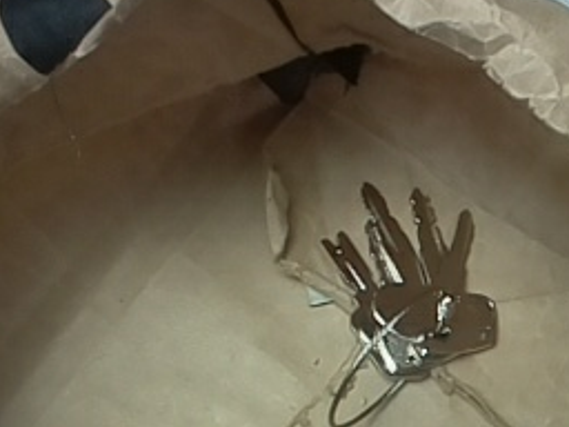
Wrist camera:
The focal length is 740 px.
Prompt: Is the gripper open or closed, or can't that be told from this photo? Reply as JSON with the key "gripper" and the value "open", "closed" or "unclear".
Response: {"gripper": "unclear"}

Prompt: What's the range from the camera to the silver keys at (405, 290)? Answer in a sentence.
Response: The range from the camera to the silver keys at (405, 290) is 0.225 meters.

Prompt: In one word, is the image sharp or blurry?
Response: Blurry

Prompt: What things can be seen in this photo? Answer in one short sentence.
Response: A bunch of metal keys on a ring lies on creased brown paper, with dark patches near the top.

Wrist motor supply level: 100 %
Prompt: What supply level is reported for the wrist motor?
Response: 100 %

